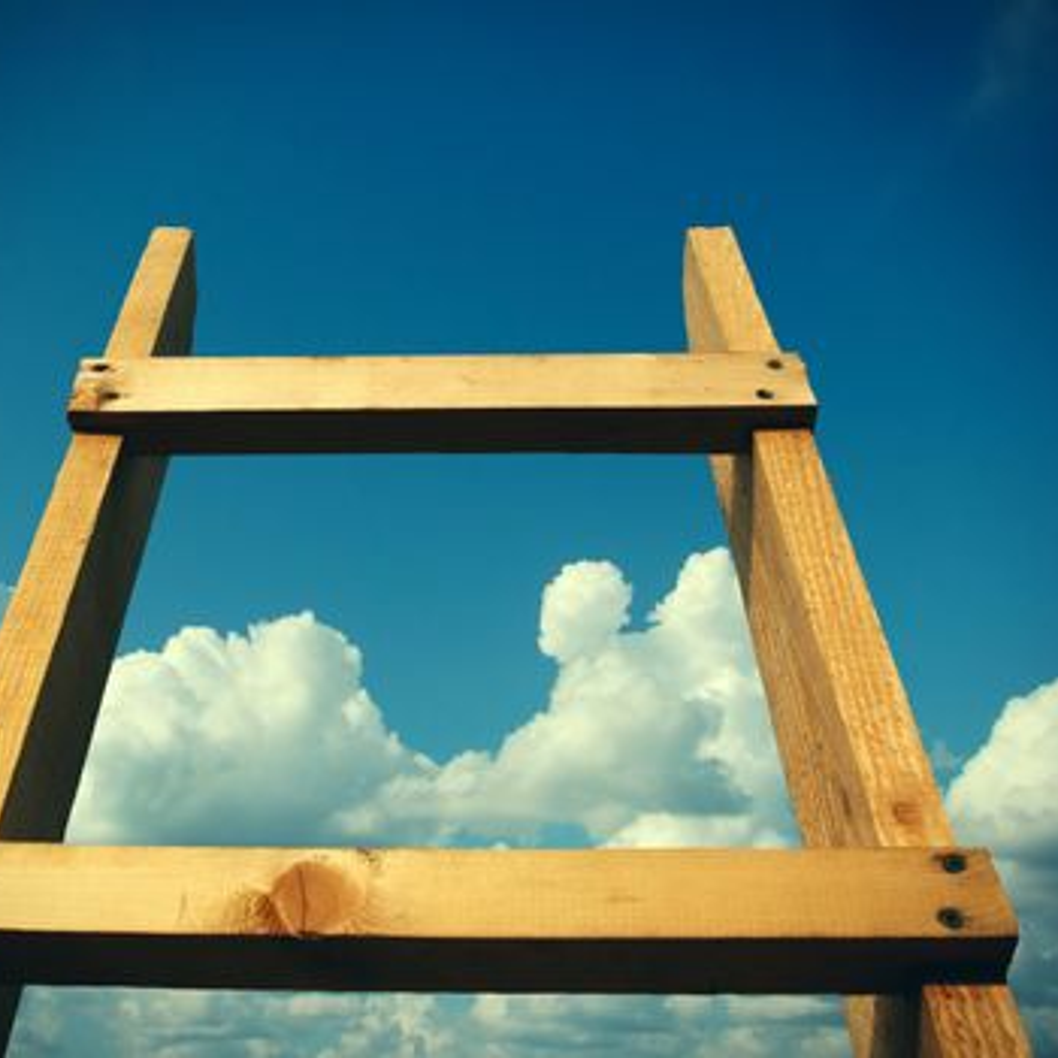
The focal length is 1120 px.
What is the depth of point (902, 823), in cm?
51.3
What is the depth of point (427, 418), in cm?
74.0
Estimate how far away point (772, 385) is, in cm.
71.3
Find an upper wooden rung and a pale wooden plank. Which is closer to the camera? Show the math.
Upper wooden rung: at (445, 400), depth ≈ 73.5 cm
Pale wooden plank: at (445, 917), depth ≈ 47.1 cm
Depths: 47.1 < 73.5
Closer: pale wooden plank
